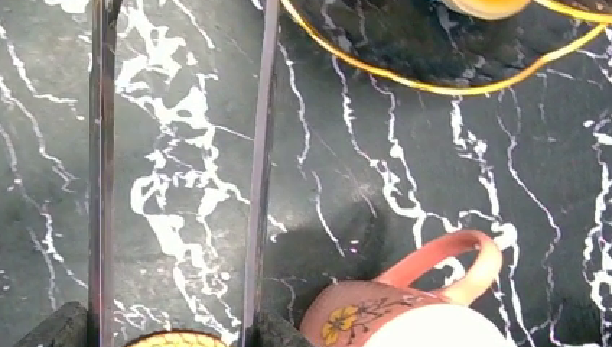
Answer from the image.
Operator: Which one is closer up, the point at (x=72, y=330) or the point at (x=516, y=57)?
Robot: the point at (x=72, y=330)
Operator: From where the camera stands, is the point at (x=283, y=188) or the point at (x=377, y=324) closer?
Robot: the point at (x=377, y=324)
Operator: Calculate the distance from the point at (x=459, y=143) to the point at (x=516, y=57).
Robot: 5.9 centimetres
Operator: Guess how far the point at (x=537, y=227) is from the lens.
Robot: 42.0 centimetres
Operator: closer one? the point at (x=459, y=143) / the point at (x=68, y=31)
Robot: the point at (x=68, y=31)
Operator: The point at (x=68, y=31) is how far from the point at (x=283, y=188)?
Robot: 14.5 centimetres
Operator: Please compute the straight-line distance between the point at (x=537, y=227) and the point at (x=72, y=330).
Robot: 35.6 centimetres
